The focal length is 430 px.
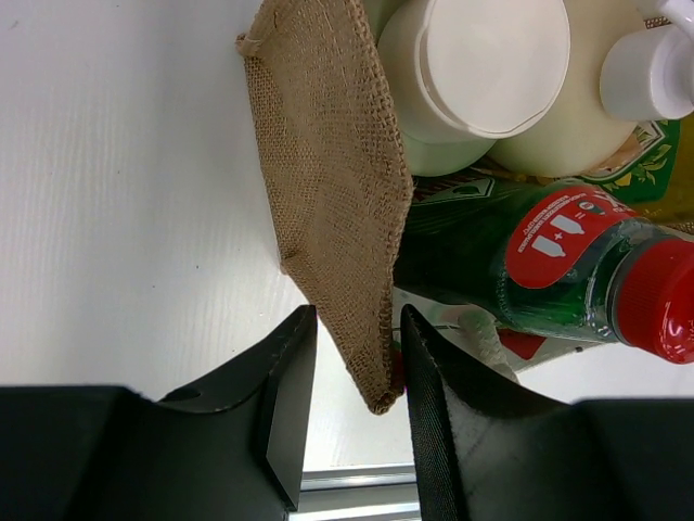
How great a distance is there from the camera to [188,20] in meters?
0.223

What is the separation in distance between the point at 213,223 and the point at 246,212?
0.021m

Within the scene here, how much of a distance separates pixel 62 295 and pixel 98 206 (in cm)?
5.7

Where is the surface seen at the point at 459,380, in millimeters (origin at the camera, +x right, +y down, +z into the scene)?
(21, 23, 83)

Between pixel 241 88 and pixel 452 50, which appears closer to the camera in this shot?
pixel 452 50

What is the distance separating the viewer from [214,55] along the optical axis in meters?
0.231

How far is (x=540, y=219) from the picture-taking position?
0.407 feet

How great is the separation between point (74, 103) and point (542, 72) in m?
0.225

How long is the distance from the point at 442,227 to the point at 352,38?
7.6 centimetres

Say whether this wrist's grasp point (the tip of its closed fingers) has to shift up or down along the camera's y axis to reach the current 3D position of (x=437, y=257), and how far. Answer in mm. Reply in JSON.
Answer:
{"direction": "up", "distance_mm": 20}

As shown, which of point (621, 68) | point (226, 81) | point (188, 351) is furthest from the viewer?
point (188, 351)

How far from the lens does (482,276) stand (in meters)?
0.138

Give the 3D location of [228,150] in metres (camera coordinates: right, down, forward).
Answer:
(-0.073, -0.065, 0.247)

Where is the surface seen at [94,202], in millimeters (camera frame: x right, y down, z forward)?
(-144, -33, 234)

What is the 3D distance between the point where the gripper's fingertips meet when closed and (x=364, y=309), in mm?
13

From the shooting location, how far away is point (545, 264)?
0.391 feet

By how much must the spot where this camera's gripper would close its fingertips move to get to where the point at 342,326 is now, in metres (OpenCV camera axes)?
(-0.005, 0.004, 0.002)

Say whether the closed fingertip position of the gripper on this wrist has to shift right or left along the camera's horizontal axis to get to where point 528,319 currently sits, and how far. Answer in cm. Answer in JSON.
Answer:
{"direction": "right", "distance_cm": 5.3}

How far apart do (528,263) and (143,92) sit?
21.5 cm

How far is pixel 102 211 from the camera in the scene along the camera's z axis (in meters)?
0.237

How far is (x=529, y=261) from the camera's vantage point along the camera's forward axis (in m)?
0.123

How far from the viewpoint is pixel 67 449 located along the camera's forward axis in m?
0.032

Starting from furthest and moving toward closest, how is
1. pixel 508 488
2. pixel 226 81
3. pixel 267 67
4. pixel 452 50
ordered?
1. pixel 226 81
2. pixel 267 67
3. pixel 452 50
4. pixel 508 488

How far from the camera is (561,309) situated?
0.119 m

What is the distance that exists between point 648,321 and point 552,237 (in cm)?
3.2

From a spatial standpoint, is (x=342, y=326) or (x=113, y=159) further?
(x=113, y=159)
